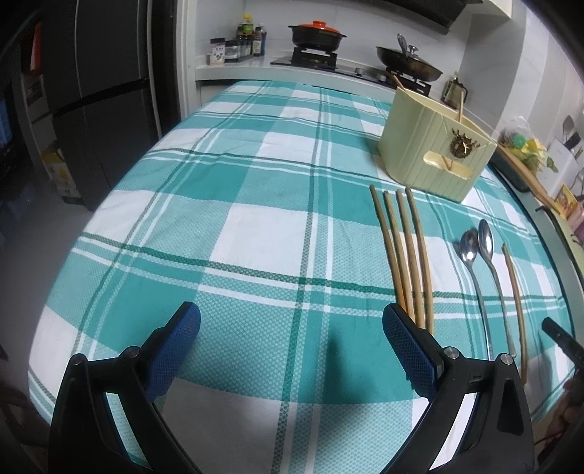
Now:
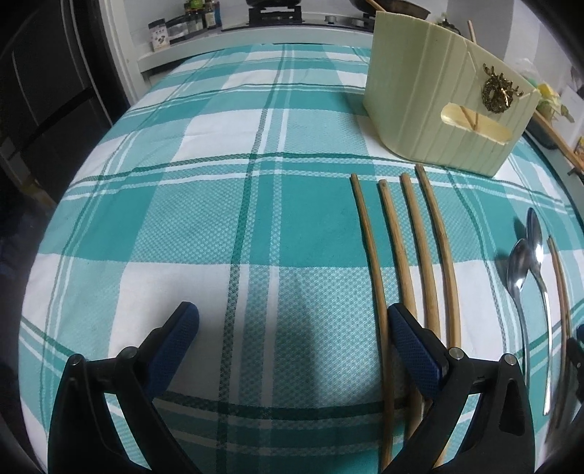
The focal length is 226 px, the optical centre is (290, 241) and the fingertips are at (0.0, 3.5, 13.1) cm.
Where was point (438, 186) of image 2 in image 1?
[418, 200]
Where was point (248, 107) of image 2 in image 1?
[304, 135]
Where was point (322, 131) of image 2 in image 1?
[352, 159]
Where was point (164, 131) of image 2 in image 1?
[244, 135]
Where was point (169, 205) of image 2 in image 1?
[261, 179]
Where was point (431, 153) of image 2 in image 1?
[416, 181]
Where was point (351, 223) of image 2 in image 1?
[369, 206]
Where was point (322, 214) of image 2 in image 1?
[354, 200]
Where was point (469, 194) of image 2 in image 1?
[439, 207]
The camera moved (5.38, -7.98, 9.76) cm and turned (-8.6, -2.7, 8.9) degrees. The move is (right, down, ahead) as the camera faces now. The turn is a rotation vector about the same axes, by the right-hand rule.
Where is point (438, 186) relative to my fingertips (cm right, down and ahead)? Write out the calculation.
Match in image 1: (418, 200)
Lens distortion: too large to triangulate
Depth ≈ 15.5 cm
Right of the camera ≈ 12.4 cm
Down from the camera ≈ -4.7 cm
From the fingertips = (right, down, depth) − fingertips = (12.4, -4.7, 15.5) − (0.0, 3.5, 13.1) = (12.4, -8.2, 2.4) cm
Between the fingers? no
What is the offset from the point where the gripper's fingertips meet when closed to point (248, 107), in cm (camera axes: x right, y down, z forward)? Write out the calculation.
Match in image 1: (304, 135)
Lens distortion: too large to triangulate
Depth ≈ 21.8 cm
Right of the camera ≈ -4.6 cm
Down from the camera ≈ -15.1 cm
From the fingertips = (right, down, depth) − fingertips = (-4.6, -15.1, 21.8) − (0.0, 3.5, 13.1) = (-4.6, -18.6, 8.7) cm
Between the fingers? no
